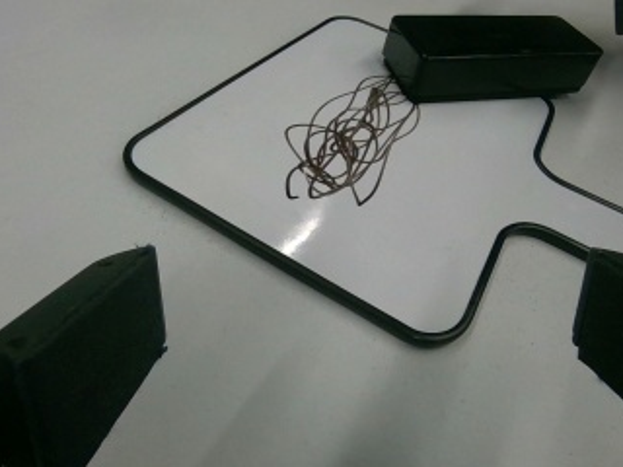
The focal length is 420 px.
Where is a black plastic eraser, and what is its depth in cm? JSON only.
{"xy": [458, 57], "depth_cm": 22.4}
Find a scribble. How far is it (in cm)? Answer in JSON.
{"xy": [341, 144], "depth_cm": 20.9}
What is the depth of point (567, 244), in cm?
18.6
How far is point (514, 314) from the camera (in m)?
0.16
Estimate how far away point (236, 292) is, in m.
0.15
